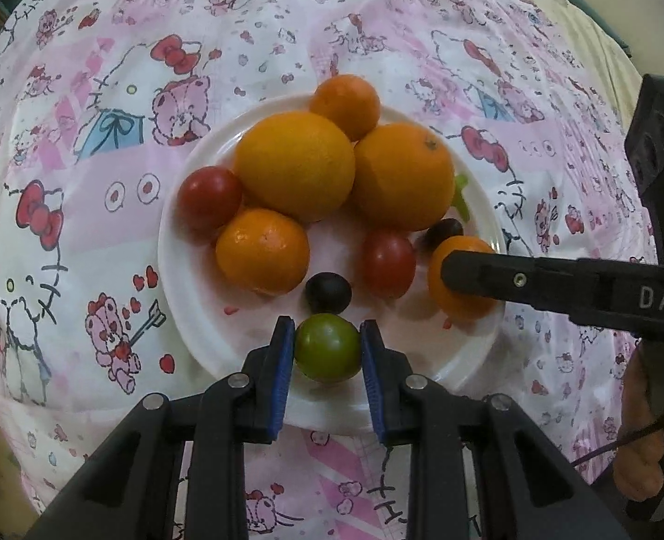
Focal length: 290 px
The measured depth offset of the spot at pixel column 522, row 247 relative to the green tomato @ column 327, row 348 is 7 cm.
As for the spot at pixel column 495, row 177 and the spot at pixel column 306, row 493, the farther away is the spot at pixel column 495, row 177.
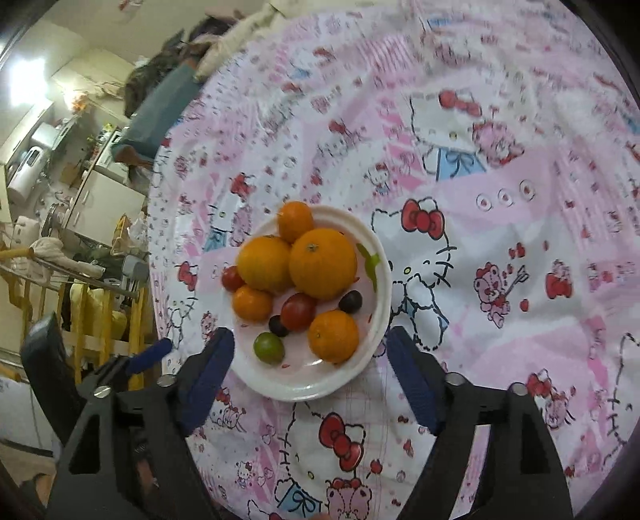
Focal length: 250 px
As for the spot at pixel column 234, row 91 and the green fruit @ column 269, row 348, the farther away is the spot at pixel column 234, row 91.
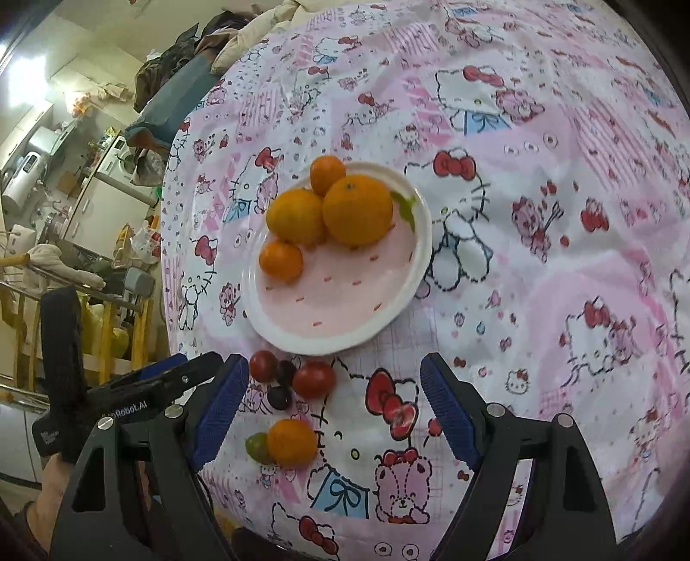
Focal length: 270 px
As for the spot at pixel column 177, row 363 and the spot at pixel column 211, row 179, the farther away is the spot at pixel column 211, row 179.
